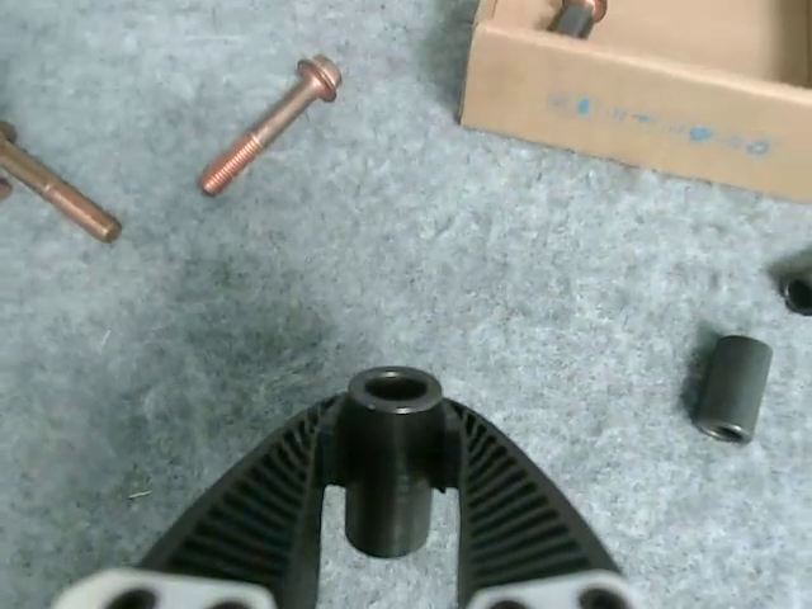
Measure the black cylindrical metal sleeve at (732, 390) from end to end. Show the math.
True size ≈ 3.6 cm
Edges: (720, 439), (746, 337)
Size in the image = √((746 − 720)² + (439 − 337)²) = 105 px
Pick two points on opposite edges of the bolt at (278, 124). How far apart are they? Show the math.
True size ≈ 7.0 cm
Edges: (221, 191), (331, 63)
Size in the image = √((331 − 221)² + (191 − 63)²) = 169 px
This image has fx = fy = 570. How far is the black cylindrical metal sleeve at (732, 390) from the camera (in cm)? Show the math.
Distance = focal length × true size / size in the image = 570 × 3.6 / 105 = 19.5 cm
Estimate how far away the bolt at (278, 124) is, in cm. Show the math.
Distance = focal length × true size / size in the image = 570 × 7.0 / 169 = 23.6 cm
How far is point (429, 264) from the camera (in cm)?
22.1
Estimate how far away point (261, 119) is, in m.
0.234
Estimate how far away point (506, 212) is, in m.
0.230
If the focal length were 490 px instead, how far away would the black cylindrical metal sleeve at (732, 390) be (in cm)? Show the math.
Distance = focal length × true size / size in the image = 490 × 3.6 / 105 = 16.8 cm
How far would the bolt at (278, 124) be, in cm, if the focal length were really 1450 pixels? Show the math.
Distance = focal length × true size / size in the image = 1450 × 7.0 / 169 = 60.1 cm
